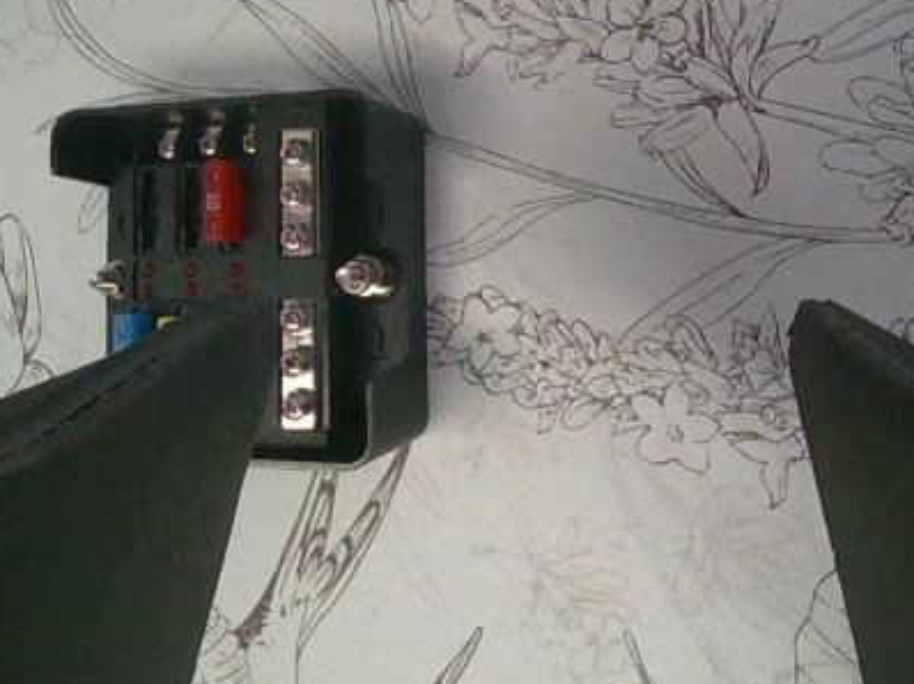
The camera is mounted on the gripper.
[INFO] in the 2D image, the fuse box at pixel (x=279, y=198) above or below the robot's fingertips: above
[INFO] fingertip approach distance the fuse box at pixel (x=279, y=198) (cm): 6
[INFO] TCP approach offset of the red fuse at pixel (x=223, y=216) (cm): 5
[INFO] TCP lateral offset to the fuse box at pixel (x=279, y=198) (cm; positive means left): +6
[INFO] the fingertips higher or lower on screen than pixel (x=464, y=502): higher
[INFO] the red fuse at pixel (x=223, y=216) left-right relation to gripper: left
